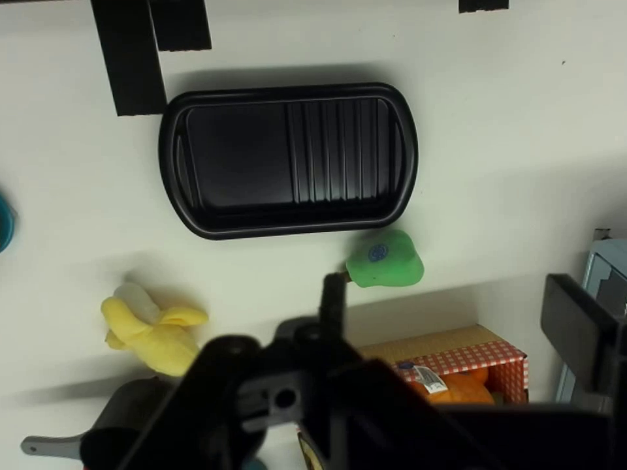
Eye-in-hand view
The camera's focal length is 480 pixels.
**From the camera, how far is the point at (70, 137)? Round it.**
Approximately 50 cm.

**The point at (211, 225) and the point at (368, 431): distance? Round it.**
Approximately 45 cm.

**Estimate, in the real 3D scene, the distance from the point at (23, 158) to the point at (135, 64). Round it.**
Approximately 15 cm.

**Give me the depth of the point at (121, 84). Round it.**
Approximately 48 cm.

